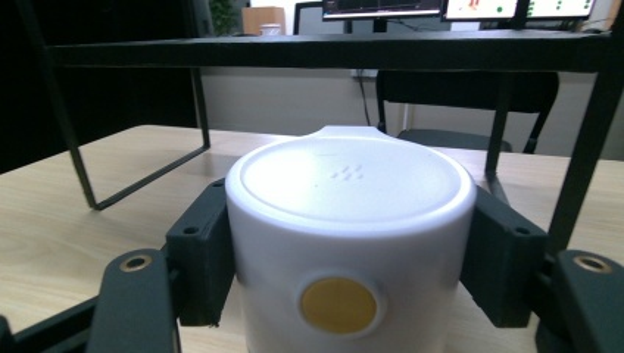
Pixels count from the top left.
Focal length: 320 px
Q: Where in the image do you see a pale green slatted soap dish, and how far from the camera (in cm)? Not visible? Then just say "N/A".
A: N/A
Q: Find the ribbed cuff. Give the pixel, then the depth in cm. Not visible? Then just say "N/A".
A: N/A
